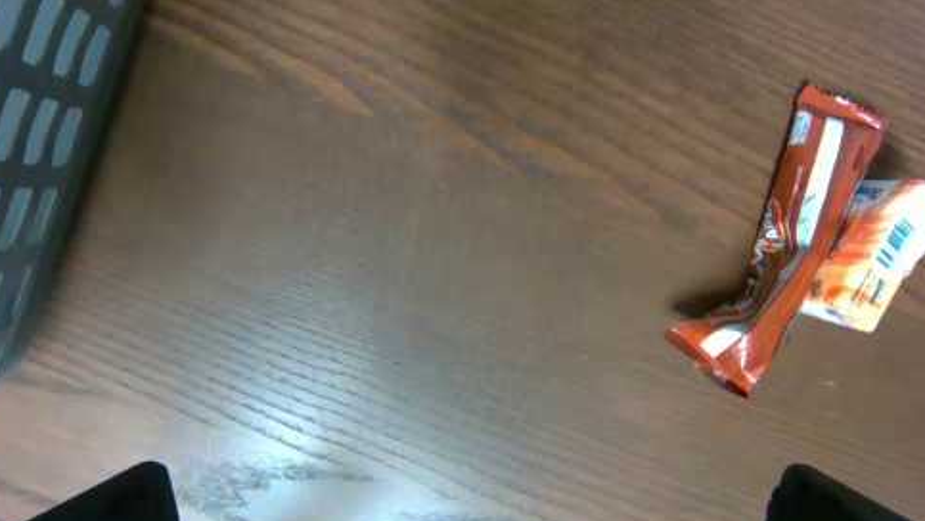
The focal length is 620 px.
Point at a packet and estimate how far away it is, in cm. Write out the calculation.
Position in the image: (901, 211)
Edges: (846, 325), (914, 181)
Span in pixels = √((914 − 846)² + (325 − 181)²) = 159 px
Physical span ≈ 7.6 cm
Distance = focal length × physical span ÷ span in pixels = 620 × 7.6 ÷ 159 = 29.6 cm
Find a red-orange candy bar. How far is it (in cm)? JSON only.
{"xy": [726, 341], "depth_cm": 31.3}
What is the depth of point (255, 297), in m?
0.327
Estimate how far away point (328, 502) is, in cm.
33.9
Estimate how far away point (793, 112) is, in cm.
34.1
